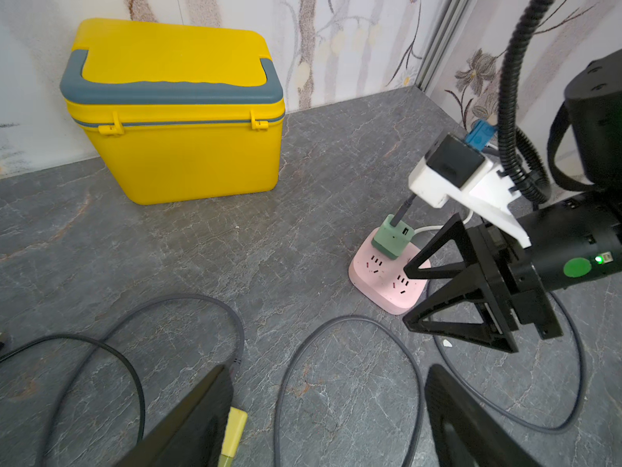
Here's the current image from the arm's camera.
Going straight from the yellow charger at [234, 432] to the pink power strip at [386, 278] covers 22cm.
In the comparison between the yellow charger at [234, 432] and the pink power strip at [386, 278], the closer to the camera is the yellow charger.
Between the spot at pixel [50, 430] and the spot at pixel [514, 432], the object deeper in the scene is the spot at pixel [514, 432].
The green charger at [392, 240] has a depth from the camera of 33cm.
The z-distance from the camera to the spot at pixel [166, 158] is 31cm.
